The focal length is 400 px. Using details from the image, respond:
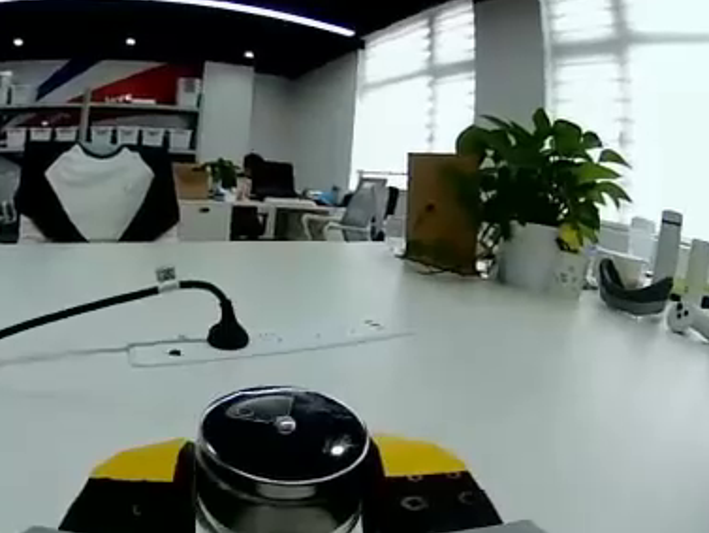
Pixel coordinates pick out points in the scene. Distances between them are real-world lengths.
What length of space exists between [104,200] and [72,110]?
4211 millimetres

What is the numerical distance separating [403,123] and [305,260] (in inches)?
122.01

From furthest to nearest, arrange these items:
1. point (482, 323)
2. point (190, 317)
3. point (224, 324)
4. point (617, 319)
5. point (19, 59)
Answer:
point (19, 59)
point (617, 319)
point (482, 323)
point (190, 317)
point (224, 324)

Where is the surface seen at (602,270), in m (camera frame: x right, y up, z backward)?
(0.500, -0.007, -0.675)

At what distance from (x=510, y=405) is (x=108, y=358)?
0.325 metres

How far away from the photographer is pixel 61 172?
0.802 metres

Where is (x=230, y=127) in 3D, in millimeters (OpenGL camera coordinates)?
(-1558, 1819, -4708)

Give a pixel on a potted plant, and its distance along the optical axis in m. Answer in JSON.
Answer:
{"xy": [536, 185], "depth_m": 0.710}

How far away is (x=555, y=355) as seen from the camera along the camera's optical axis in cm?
40.1

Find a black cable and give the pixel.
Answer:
(4,328)

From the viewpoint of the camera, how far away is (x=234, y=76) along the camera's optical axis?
462.2 centimetres

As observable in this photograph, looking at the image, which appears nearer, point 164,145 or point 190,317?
point 190,317

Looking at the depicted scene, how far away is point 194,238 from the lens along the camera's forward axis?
249.1 cm

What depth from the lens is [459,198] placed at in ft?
2.521

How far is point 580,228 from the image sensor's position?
71.8 centimetres

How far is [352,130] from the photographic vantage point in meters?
4.201

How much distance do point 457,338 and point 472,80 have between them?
116.05 inches

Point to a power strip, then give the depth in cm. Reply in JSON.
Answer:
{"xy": [269, 349], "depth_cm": 34.3}

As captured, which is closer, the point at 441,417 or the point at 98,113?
the point at 441,417

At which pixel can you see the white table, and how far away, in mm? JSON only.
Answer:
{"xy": [570, 402], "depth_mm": 292}

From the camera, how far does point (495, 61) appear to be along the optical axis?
8.217ft
